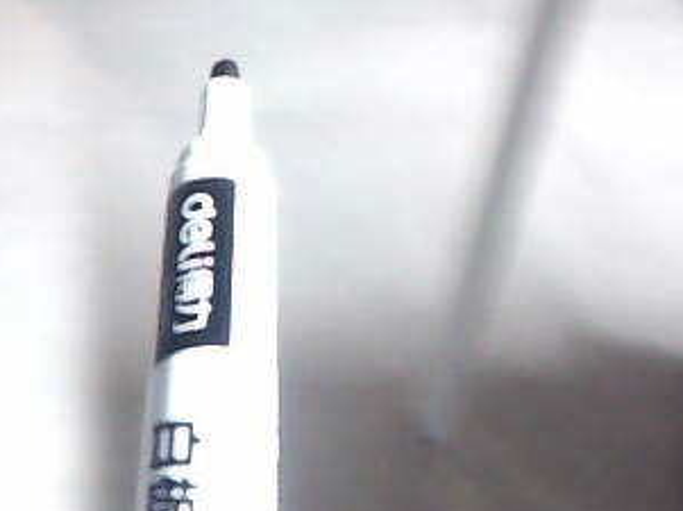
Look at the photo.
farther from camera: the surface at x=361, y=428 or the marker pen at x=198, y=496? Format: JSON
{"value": "surface at x=361, y=428"}
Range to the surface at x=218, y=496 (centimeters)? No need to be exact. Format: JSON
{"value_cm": 10}
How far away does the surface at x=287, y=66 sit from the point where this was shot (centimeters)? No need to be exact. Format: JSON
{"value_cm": 212}
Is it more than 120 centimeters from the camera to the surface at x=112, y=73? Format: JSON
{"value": true}
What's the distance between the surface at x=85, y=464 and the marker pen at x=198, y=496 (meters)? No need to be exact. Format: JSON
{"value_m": 1.27}
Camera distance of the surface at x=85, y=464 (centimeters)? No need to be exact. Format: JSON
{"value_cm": 130}
